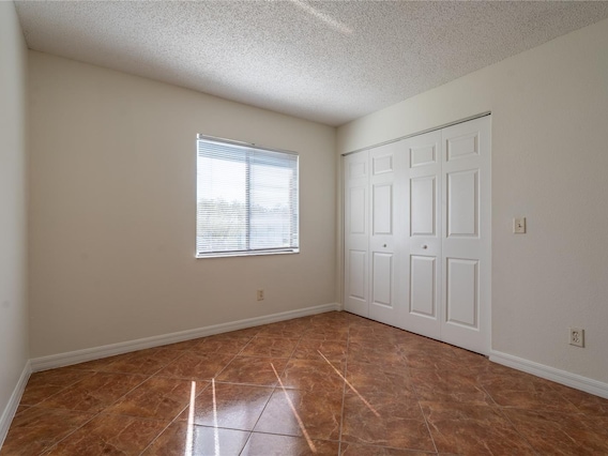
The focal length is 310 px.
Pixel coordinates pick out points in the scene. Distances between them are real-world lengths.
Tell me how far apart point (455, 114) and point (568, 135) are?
948mm

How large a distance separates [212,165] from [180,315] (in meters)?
1.56

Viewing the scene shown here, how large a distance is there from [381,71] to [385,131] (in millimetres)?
916

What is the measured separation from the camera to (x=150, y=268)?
2.98m

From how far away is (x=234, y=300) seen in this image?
347 centimetres

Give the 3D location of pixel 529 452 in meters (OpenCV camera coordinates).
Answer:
(1.11, 1.10, 1.50)

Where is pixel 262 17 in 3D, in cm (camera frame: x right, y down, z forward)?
(-27, -141, 211)

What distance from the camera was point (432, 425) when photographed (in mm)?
1736

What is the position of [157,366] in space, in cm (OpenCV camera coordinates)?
(-117, 111, 255)

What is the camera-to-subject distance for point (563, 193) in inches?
86.7

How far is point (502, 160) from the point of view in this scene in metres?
2.55

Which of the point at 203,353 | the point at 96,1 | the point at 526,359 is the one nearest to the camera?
the point at 96,1

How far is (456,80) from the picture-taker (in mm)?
2881

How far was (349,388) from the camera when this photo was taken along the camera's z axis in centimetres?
216

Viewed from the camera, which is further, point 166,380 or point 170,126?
point 170,126

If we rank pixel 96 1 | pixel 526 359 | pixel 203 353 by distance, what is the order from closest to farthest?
pixel 96 1 < pixel 526 359 < pixel 203 353

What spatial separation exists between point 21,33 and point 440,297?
13.2ft

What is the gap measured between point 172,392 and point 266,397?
2.09 ft

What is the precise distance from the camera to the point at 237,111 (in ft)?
11.5

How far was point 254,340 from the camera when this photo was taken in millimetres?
3115

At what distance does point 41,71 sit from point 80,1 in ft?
2.84

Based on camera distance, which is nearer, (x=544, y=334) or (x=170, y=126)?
(x=544, y=334)

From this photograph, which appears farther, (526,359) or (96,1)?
(526,359)
